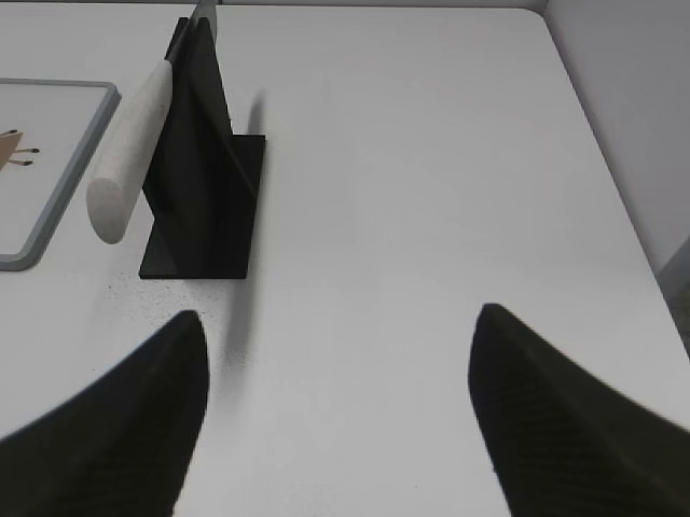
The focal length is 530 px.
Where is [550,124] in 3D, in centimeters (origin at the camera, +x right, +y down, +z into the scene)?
(18.9, -10.7, 49.7)

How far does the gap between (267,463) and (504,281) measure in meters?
0.20

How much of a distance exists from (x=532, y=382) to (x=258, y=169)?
39.2cm

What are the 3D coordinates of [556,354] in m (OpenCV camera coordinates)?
(0.038, 0.021, 0.096)

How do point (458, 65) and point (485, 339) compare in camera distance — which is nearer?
point (485, 339)

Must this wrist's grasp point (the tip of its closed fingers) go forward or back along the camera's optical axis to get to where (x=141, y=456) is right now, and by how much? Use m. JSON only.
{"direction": "back", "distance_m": 0.036}

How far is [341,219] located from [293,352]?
0.398 feet

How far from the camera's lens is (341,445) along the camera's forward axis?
1.038ft

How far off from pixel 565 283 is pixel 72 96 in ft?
1.57

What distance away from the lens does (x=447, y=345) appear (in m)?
0.36

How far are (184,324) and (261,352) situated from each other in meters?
0.25

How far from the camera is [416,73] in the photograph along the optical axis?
54.9 centimetres

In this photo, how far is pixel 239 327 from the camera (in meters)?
0.36

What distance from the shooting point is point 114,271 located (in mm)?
395

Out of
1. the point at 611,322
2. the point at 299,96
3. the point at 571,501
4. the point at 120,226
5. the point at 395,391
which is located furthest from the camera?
the point at 299,96

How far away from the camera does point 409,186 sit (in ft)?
1.47

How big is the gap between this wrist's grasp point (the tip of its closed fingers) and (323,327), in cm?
24.7

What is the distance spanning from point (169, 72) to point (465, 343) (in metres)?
0.26

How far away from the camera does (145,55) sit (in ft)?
1.87

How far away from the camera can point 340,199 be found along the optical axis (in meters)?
0.44

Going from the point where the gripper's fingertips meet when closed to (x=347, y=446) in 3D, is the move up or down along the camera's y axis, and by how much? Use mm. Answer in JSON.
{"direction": "down", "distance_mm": 98}

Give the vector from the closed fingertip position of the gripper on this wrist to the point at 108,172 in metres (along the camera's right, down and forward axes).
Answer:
(-0.109, -0.056, 0.125)

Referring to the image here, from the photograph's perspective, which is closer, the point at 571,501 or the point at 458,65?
the point at 571,501

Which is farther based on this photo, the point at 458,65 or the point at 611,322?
the point at 458,65

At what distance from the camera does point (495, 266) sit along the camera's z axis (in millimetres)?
397

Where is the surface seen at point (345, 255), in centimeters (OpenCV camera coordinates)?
(-0.2, 1.3, 40.3)

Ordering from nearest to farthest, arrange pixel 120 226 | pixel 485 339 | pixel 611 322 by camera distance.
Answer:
1. pixel 485 339
2. pixel 120 226
3. pixel 611 322
